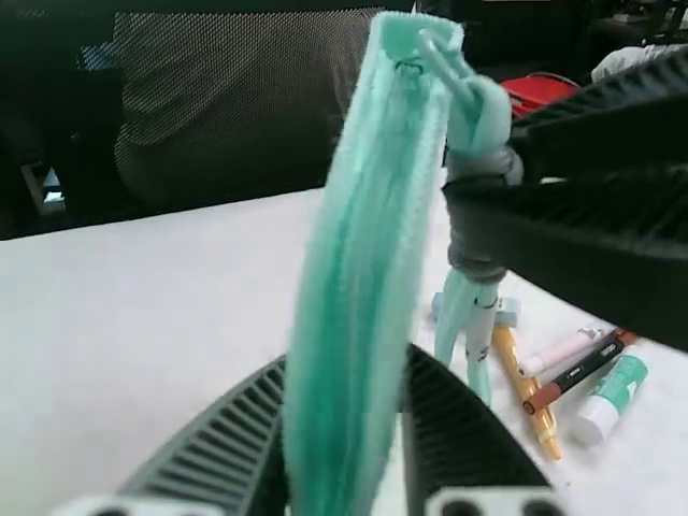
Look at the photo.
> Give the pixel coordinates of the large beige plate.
I can't find the large beige plate in this picture.
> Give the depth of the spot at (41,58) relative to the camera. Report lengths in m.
Close to 0.488 m.
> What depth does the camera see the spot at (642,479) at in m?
0.264 m, roughly.
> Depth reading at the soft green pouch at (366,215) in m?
It's 0.111 m away.
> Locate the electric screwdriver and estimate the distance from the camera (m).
No electric screwdriver in view, so I can't say.
